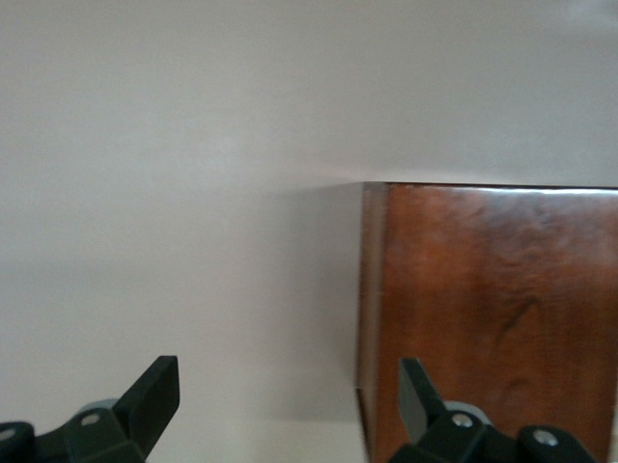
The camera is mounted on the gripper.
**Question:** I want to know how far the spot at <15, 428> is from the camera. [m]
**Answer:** 0.098

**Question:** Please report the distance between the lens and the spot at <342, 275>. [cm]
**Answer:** 59.8

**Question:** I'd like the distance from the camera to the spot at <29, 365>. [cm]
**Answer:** 63.9

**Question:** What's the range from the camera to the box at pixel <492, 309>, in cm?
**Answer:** 38.3

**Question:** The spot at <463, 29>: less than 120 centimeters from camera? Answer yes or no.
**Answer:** Yes.

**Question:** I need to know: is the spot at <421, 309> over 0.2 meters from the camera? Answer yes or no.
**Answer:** Yes.

